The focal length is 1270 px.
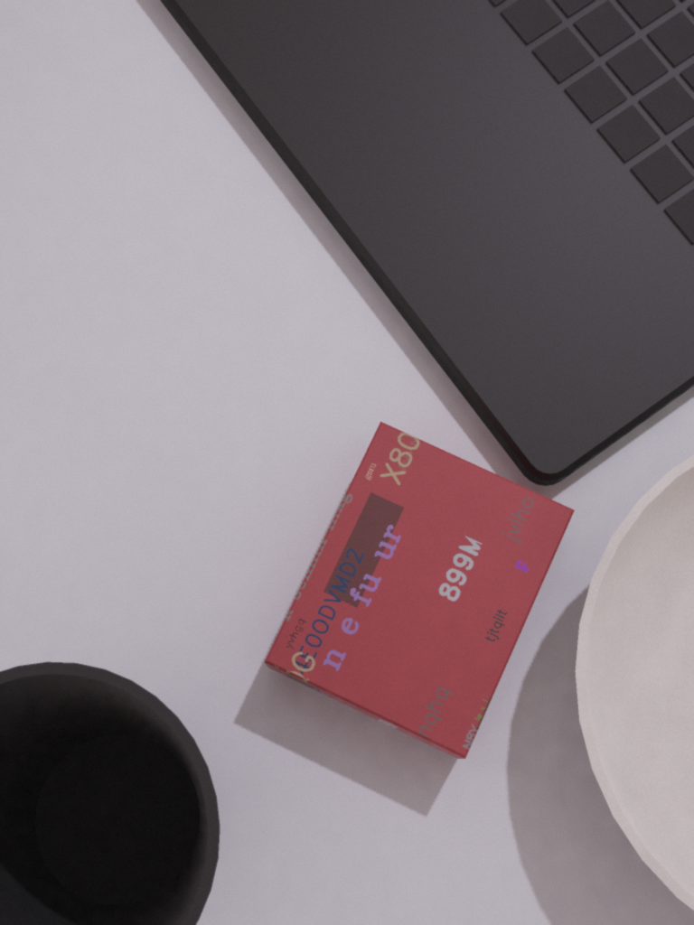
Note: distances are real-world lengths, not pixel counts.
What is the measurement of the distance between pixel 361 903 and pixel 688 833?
0.344 ft

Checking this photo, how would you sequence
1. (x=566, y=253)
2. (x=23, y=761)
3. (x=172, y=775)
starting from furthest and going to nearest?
(x=566, y=253)
(x=172, y=775)
(x=23, y=761)

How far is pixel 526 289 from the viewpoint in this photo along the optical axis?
1.441 feet

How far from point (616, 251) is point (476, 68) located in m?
0.085

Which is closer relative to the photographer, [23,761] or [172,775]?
[23,761]

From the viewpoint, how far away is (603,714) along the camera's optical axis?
0.391 m

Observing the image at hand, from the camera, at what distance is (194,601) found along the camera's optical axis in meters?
0.426

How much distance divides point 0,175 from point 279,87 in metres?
0.106

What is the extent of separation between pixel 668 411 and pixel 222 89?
0.200m

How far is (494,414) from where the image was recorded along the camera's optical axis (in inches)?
16.89

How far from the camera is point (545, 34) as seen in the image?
18.18 inches

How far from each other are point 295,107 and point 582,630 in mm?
211

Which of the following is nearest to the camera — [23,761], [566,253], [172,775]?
[23,761]

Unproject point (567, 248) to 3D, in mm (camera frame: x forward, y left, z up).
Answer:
(443, -77, 74)

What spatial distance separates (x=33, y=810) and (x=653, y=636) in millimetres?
207

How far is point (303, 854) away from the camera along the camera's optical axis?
40.7cm

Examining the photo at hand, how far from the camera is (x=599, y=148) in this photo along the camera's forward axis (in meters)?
0.452

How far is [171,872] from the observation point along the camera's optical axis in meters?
0.402

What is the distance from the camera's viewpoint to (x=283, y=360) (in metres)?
0.445

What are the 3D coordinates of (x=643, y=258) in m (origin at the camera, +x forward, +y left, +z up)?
(0.442, -0.103, 0.071)

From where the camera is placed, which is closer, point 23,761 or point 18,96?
point 23,761

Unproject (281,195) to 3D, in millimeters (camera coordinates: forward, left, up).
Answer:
(459, 24, 97)
